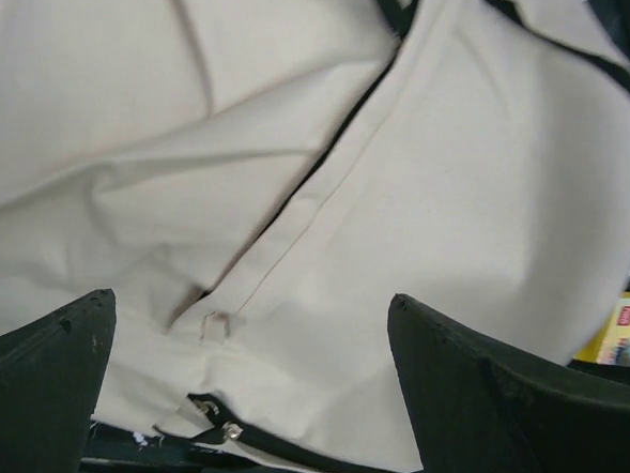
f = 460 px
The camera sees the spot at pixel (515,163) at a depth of 285 mm.
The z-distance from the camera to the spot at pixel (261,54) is 215 mm.
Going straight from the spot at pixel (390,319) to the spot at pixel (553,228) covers 168 mm.
